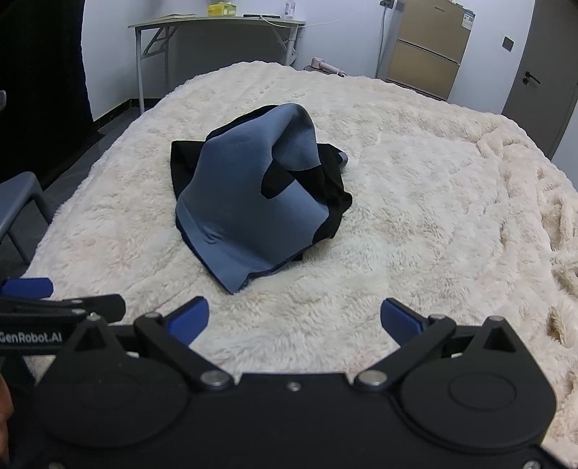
whats closer to the camera the spot at pixel (252,12) or the spot at pixel (236,439)
The spot at pixel (236,439)
How far back from the lens is the spot at pixel (414,161) (inches)?
18.1 inches
Depth to the spot at pixel (288,119), please. [inches]
10.3 inches
Would you say the spot at pixel (373,271) sits under 21 inches away from the camera?
Yes
Tell me the distance from the viewpoint to the spot at pixel (218,293). [inches]
9.8 inches
How far from the camera would you say the spot at pixel (169,274) is (inches)?
9.9 inches
